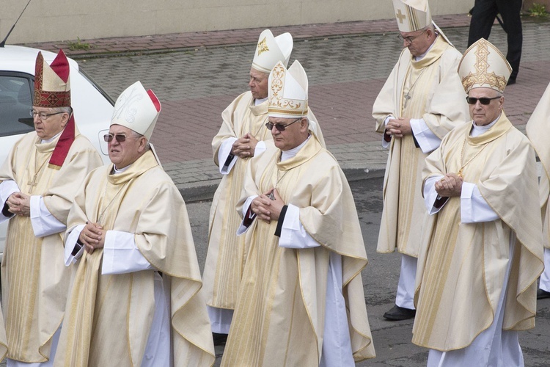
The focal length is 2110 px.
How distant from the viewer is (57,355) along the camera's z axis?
10.7m

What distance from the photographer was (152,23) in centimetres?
3344

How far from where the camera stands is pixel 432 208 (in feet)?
39.8

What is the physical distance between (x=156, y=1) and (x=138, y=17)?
0.40 meters

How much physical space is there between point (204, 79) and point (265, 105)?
1527 centimetres

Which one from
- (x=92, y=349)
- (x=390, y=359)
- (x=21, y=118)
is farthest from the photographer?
(x=21, y=118)

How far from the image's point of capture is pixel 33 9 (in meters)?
31.3

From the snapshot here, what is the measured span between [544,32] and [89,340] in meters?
27.5

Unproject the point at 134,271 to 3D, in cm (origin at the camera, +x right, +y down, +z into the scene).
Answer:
(-69, 43, 1032)

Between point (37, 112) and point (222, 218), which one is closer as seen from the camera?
point (37, 112)

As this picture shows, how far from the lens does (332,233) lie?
36.2 feet

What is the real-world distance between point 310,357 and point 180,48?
21.6 metres

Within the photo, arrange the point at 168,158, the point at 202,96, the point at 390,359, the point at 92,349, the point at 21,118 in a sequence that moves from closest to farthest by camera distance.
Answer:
the point at 92,349 → the point at 390,359 → the point at 21,118 → the point at 168,158 → the point at 202,96

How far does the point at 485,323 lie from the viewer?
1177 centimetres

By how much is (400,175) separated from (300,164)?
162 inches

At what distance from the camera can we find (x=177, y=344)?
35.4ft

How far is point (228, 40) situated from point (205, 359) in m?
23.1

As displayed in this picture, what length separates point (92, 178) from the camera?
11.0 metres

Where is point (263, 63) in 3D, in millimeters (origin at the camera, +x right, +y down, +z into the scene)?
(-74, -778, 13703)

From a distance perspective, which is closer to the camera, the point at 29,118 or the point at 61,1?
the point at 29,118

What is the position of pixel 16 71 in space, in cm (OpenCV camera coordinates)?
(-193, -83, 1573)

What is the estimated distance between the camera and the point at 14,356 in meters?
12.2

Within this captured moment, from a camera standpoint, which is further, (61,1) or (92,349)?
(61,1)
